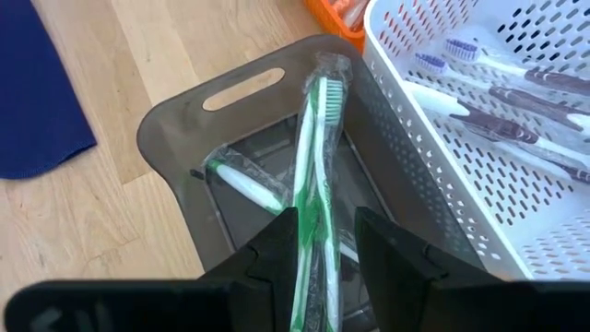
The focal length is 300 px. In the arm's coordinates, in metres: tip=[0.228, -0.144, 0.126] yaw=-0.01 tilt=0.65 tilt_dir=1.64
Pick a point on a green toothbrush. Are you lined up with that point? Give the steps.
Green toothbrush: at (319, 149)
Where the gripper would land if lowered straight down: (320, 235)
Error right in the picture ≈ -0.001 m
Error up in the picture ≈ 0.054 m
Picture right, in the arm's axes = (cos(yaw), sin(yaw)) = (cos(-0.01), sin(-0.01)) = (1.000, -0.010)
Picture up, in the arm's axes = (-sin(yaw), cos(yaw)) = (0.010, 1.000)
Move = error right × picture right + error up × picture up = -0.001 × (1.000, -0.010) + 0.054 × (0.010, 1.000) = (0.000, 0.054) m
Target = tip + move = (0.228, -0.144) + (0.000, 0.054) = (0.228, -0.090) m
Distance to move = √(0.000² + 0.054²) = 0.054 m
Lined up (within 0.02 m)? 0.054 ≥ 0.02, so no
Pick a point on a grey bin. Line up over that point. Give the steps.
Grey bin: at (175, 116)
Where the gripper would land if lowered straight down: (320, 235)
Error right in the picture ≈ -0.087 m
Error up in the picture ≈ 0.067 m
Picture right, in the arm's axes = (cos(yaw), sin(yaw)) = (cos(-0.01), sin(-0.01)) = (1.000, -0.010)
Picture up, in the arm's axes = (-sin(yaw), cos(yaw)) = (0.010, 1.000)
Move = error right × picture right + error up × picture up = -0.087 × (1.000, -0.010) + 0.067 × (0.010, 1.000) = (-0.086, 0.068) m
Target = tip + move = (0.228, -0.144) + (-0.086, 0.068) = (0.142, -0.076) m
Distance to move = √((-0.086)² + 0.068²) = 0.110 m
Lined up before moving (within 0.02 m)? 0.110 ≥ 0.02, so no
